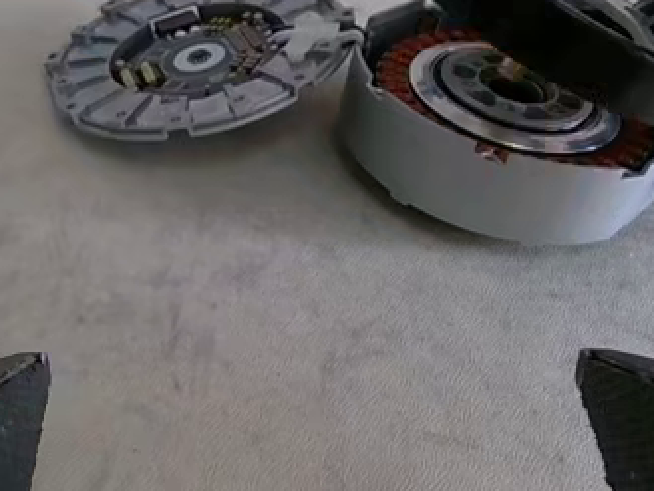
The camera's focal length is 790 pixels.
**Question:** Any idea how far the lid @ column 197, row 48 is from the motor housing @ column 488, row 177?
A: 10.2 cm
B: 20.0 cm
**Answer:** A: 10.2 cm

**Question:** Depth estimate for the lid @ column 197, row 48, please.
A: 36.0 cm
B: 24.2 cm
**Answer:** B: 24.2 cm

**Question:** When you look at this photo, can you tell me which of the two, the spot at pixel column 362, row 255 or the spot at pixel column 428, row 34, is positioned farther away from the camera that took it?
A: the spot at pixel column 428, row 34
B: the spot at pixel column 362, row 255
**Answer:** A: the spot at pixel column 428, row 34

**Question:** In this picture, how far from the camera is the motor housing @ column 488, row 177?
A: 32.2 cm
B: 53.4 cm
C: 19.4 cm
D: 88.6 cm
**Answer:** C: 19.4 cm

**Question:** The spot at pixel column 148, row 249 is how far from the camera?
A: 18.4 cm
B: 40.3 cm
C: 8.4 cm
D: 87.9 cm
**Answer:** A: 18.4 cm

**Question:** 8.3 cm: is the spot at pixel column 472, row 24 farther than that from the camera?
A: No
B: Yes
**Answer:** B: Yes

**Question:** Depth estimate for the spot at pixel column 474, row 275, please.
A: 40.2 cm
B: 28.2 cm
C: 57.3 cm
D: 19.8 cm
**Answer:** D: 19.8 cm

